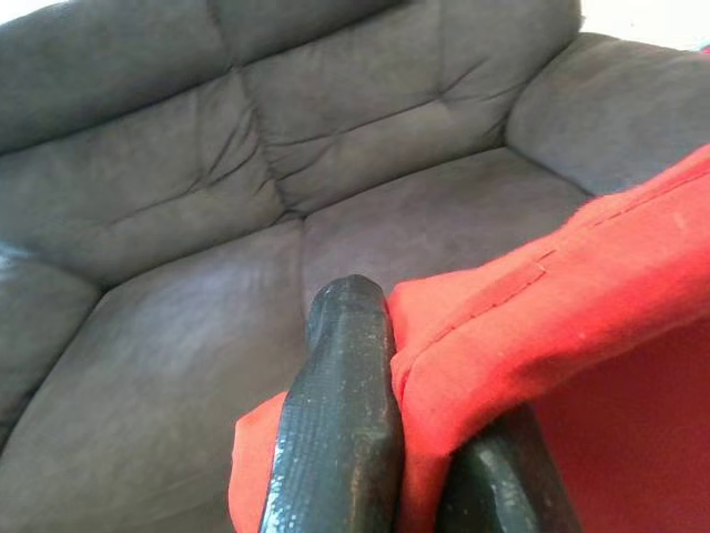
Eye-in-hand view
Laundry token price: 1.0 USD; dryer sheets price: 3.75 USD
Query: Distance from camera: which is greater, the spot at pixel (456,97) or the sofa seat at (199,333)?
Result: The spot at pixel (456,97).
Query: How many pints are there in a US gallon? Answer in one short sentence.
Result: There are 8 pints in a US gallon.
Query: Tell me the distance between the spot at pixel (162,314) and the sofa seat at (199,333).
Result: 12.0 cm.
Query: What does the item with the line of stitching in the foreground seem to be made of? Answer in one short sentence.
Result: It seems to be made of woven fabric.
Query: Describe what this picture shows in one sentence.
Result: A gripper with dark fingers is holding a piece of red cloth in front of a grayish-brown sofa.
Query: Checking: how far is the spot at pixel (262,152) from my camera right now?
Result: 91.1 cm.
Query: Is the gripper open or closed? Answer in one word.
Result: Closed
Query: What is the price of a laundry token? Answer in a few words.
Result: 1.0 USD
